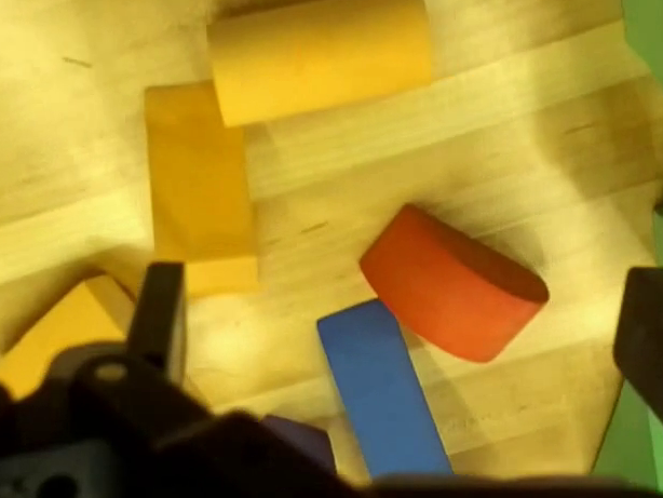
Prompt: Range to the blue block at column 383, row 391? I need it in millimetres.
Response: Looks like 365 millimetres.

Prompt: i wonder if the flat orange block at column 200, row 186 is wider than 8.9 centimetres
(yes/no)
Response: No

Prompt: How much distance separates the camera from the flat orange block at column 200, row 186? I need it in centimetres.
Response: Estimated at 29.4 centimetres.

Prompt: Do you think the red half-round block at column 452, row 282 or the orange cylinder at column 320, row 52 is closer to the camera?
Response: The orange cylinder is nearer.

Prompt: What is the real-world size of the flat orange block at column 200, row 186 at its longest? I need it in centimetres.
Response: Somewhere around 8.1 centimetres.

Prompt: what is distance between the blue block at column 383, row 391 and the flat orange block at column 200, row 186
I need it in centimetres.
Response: 14.1 centimetres or so.

